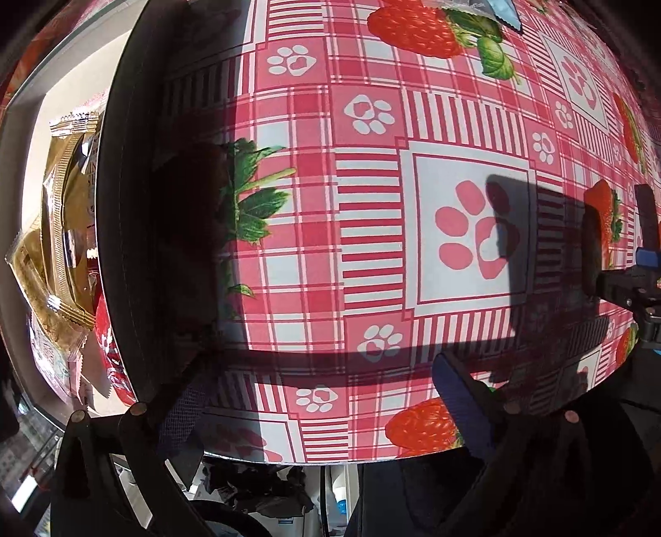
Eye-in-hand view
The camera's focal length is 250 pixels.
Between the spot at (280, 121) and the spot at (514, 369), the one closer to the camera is the spot at (280, 121).
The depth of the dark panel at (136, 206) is 80 mm.
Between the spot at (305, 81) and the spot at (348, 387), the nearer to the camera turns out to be the spot at (305, 81).
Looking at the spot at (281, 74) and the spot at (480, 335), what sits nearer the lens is the spot at (281, 74).
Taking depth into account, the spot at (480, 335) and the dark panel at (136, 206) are 163 mm apart.
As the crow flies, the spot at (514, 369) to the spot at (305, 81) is 176 mm.
